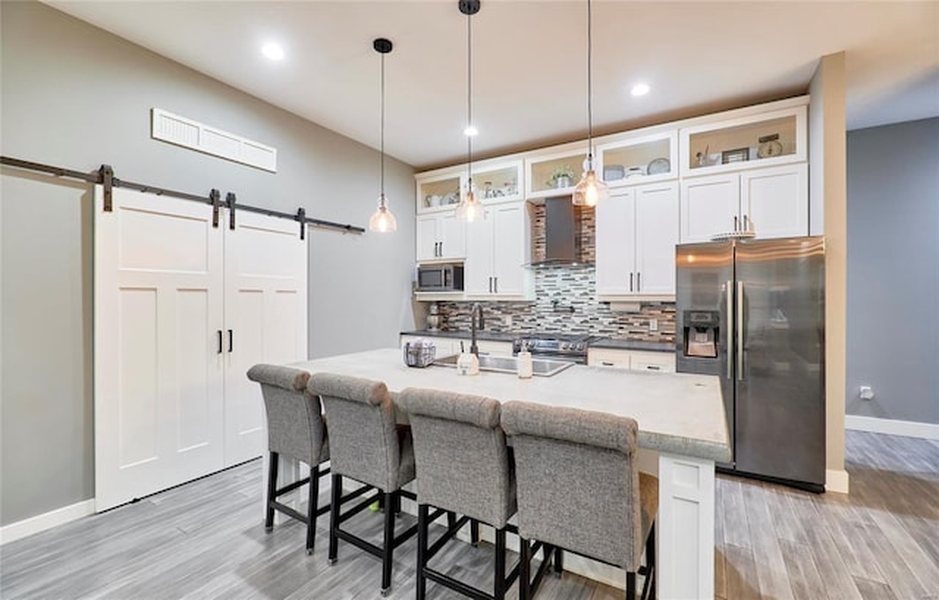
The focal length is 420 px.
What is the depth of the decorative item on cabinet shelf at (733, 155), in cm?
352.5
